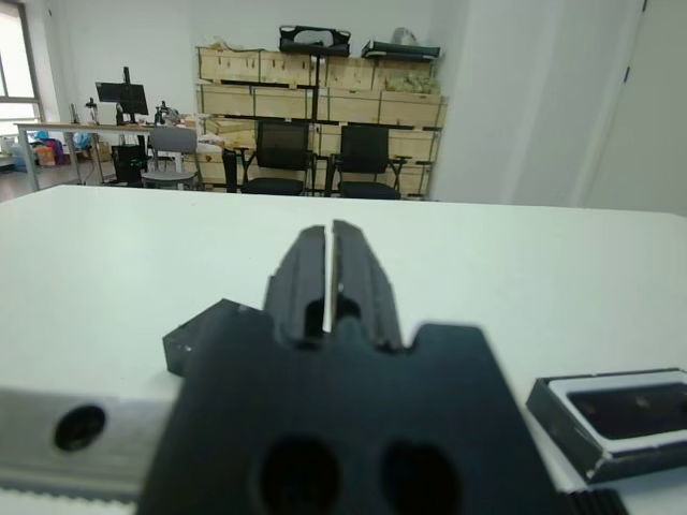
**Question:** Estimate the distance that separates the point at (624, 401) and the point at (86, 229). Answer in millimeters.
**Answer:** 573 mm

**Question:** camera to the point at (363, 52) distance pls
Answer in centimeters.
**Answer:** 276.6 cm

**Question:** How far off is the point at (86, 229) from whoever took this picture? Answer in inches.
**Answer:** 17.1 in

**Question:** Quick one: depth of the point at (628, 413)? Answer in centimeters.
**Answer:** 15.9 cm

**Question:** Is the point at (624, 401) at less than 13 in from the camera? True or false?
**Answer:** true

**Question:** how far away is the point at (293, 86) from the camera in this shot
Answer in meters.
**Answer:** 2.797 m

